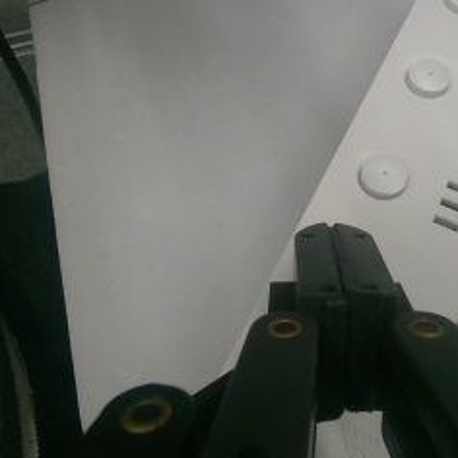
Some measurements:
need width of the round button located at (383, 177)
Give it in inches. 0.6 inches.
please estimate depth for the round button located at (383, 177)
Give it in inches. 5.0 inches.
